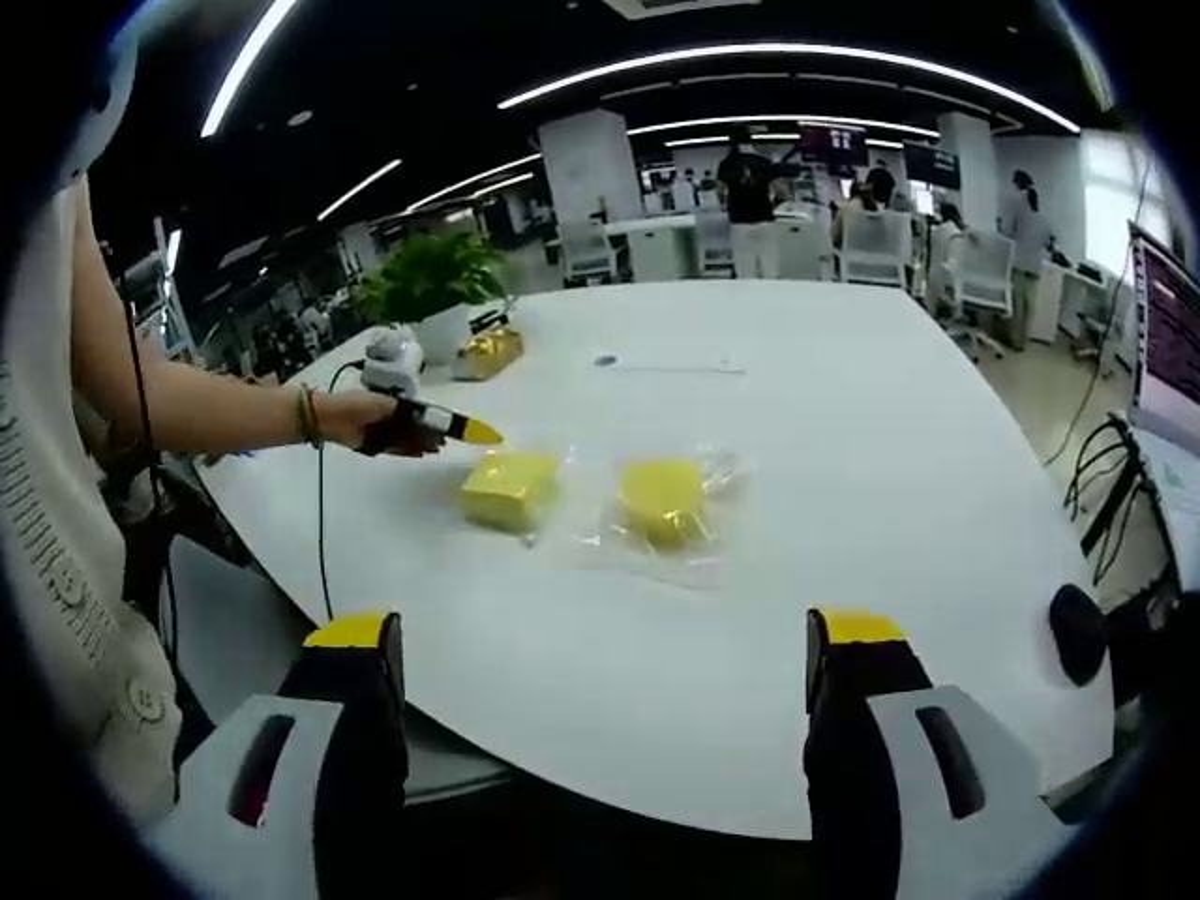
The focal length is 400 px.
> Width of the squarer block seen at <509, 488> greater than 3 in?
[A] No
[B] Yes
[B]
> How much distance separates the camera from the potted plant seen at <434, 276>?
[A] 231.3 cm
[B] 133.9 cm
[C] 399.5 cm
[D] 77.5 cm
[D]
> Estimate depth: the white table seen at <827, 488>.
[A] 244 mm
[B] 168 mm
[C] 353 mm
[C]
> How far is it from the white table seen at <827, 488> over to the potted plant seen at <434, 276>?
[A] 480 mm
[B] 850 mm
[B]
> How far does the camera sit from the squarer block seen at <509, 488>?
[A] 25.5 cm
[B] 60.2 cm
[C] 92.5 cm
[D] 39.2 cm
[D]
